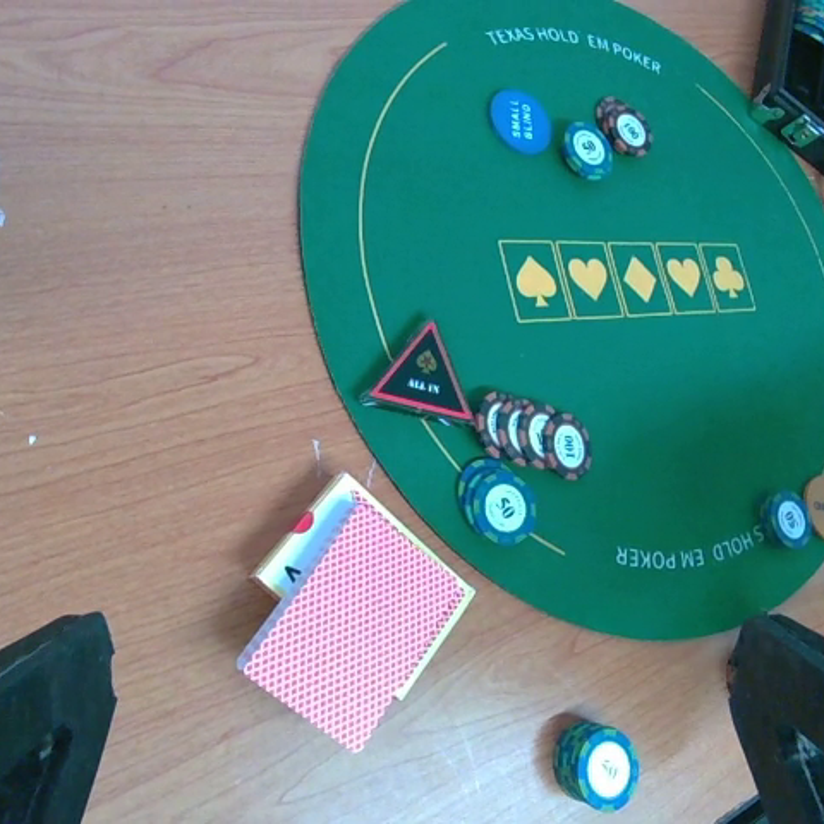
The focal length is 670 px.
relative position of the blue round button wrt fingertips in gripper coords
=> right: 6.7 centimetres, up: 6.2 centimetres and forward: 42.5 centimetres
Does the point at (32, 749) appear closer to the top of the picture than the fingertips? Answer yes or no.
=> no
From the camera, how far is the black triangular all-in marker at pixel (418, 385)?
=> 36.5 centimetres
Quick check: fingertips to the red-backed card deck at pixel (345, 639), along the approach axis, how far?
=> 15.6 centimetres
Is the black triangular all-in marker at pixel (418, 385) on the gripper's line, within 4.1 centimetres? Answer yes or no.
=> no
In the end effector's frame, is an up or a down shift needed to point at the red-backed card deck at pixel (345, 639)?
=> down
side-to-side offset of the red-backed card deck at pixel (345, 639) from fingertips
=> left: 3.4 centimetres
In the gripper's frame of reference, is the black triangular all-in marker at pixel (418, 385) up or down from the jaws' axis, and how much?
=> down: 6.7 centimetres
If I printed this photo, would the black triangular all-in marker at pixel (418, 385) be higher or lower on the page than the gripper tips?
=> higher
